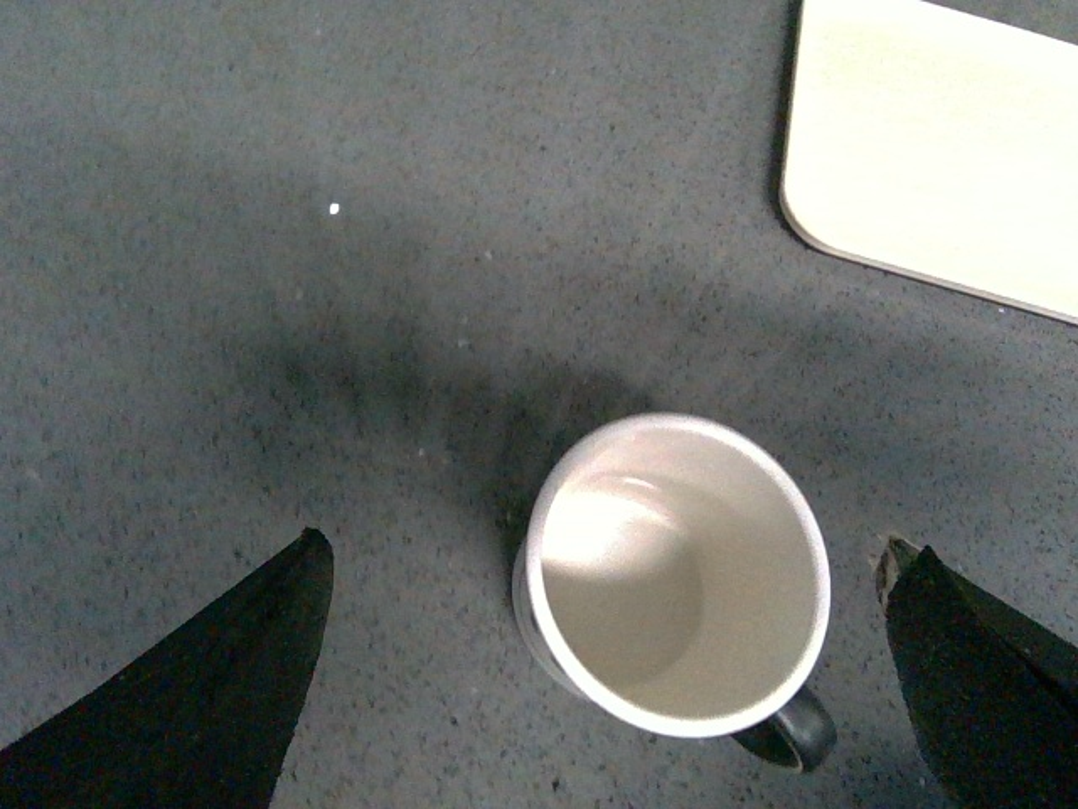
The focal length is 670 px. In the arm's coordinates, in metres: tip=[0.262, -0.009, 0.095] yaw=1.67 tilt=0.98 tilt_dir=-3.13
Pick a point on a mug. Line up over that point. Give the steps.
Mug: pixel (671, 580)
Where the gripper would land: (489, 663)
Offset right in the image: about 0.072 m
Offset up in the image: about 0.034 m
Image right, in the arm's axes = (cos(yaw), sin(yaw)) = (cos(1.67), sin(1.67)) = (-0.099, 0.995)
Image up, in the arm's axes = (-sin(yaw), cos(yaw)) = (-0.995, -0.099)
Move = offset right * image right + offset up * image up = 0.072 * (-0.099, 0.995) + 0.034 * (-0.995, -0.099) = (-0.041, 0.068) m
Goal = tip + move = (0.262, -0.009) + (-0.041, 0.068) = (0.221, 0.059) m
Distance to move = sqrt((-0.041)^2 + 0.068^2) = 0.079 m
Lined up before moving (within 0.02 m)? 0.079 >= 0.02, so no
